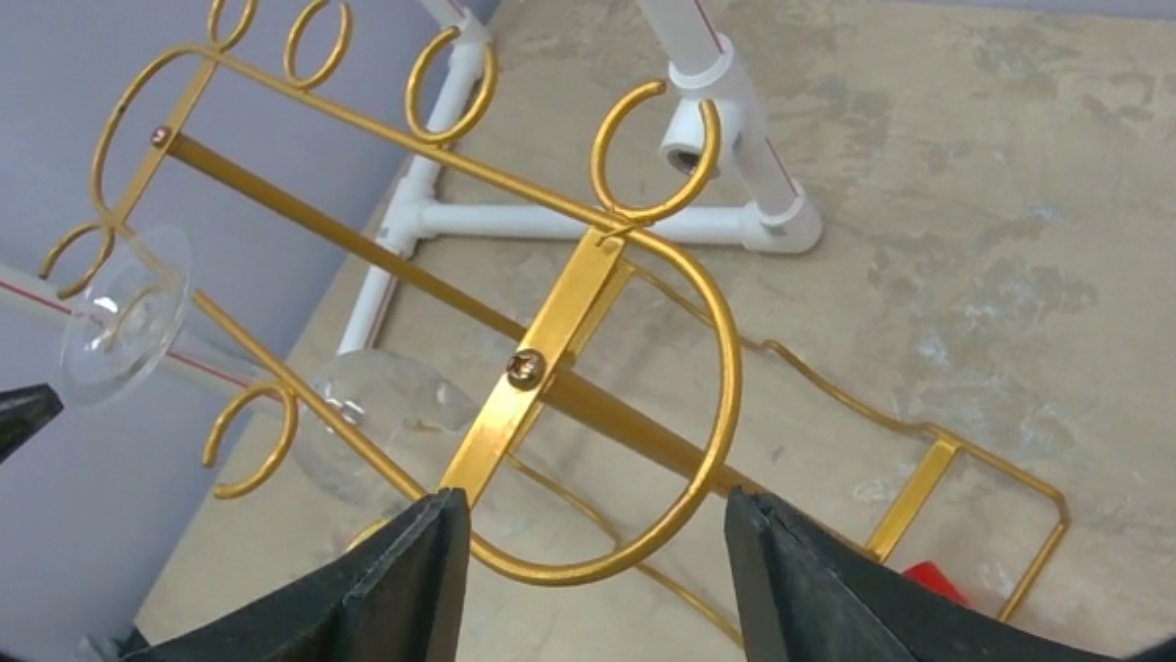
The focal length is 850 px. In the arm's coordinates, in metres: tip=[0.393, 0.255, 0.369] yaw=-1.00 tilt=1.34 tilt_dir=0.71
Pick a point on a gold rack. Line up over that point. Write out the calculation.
Gold rack: pixel (537, 386)
Spot straight below the gripper: (662, 508)
Gap right in the image ≈ -0.029 m
Gap up in the image ≈ 0.031 m
Image right, in the arm's axes = (cos(yaw), sin(yaw)) = (cos(-1.00), sin(-1.00)) = (0.540, -0.841)
Image up, in the arm's axes = (-sin(yaw), cos(yaw)) = (0.841, 0.540)
Move = gap right × image right + gap up × image up = -0.029 × (0.540, -0.841) + 0.031 × (0.841, 0.540) = (0.010, 0.041) m
Target = tip + move = (0.393, 0.255) + (0.010, 0.041) = (0.403, 0.296) m
Length of the move = √(0.010² + 0.041²) = 0.042 m
Lined up already (within 0.02 m)? 0.042 ≥ 0.02, so no
